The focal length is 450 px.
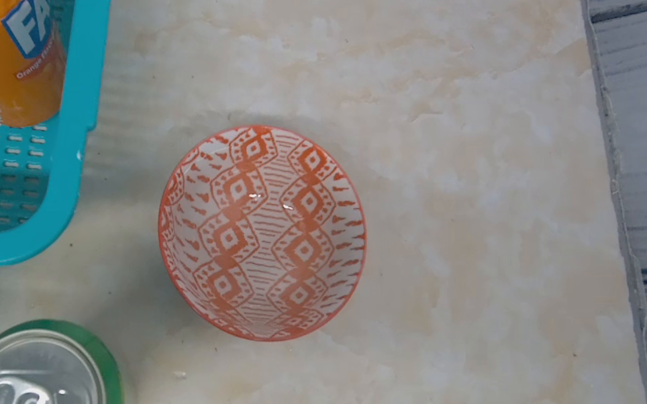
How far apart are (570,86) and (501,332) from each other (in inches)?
7.75

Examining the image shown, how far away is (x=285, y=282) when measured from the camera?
0.927 ft

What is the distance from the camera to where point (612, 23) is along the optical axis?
1.494 ft

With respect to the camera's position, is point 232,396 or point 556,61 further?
point 556,61

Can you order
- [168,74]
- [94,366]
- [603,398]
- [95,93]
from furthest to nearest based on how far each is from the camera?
[603,398], [168,74], [95,93], [94,366]

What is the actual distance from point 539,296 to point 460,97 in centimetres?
14.5

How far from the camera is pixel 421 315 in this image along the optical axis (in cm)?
32.3

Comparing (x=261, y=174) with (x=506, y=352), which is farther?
(x=506, y=352)

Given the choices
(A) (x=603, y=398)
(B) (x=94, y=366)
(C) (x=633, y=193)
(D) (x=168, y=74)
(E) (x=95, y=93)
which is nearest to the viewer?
(B) (x=94, y=366)

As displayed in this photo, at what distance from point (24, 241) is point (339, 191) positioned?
0.571ft

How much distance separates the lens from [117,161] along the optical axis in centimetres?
28.5

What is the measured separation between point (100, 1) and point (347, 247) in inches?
6.89

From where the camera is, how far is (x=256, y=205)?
0.293 m

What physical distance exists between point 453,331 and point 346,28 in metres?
0.221

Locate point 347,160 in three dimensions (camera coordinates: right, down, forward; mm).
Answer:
(13, -26, 341)

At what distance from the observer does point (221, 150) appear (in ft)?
0.863

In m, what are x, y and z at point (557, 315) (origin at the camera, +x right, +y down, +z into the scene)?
(0.152, 0.075, 0.357)

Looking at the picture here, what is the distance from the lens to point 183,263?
243 mm

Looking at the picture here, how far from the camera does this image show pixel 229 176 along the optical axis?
0.279 metres

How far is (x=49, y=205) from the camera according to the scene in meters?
0.166

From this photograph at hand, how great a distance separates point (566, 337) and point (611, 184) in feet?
0.393

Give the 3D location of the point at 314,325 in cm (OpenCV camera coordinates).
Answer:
(-0.6, 6.1, 23.8)

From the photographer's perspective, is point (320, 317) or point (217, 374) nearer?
point (320, 317)
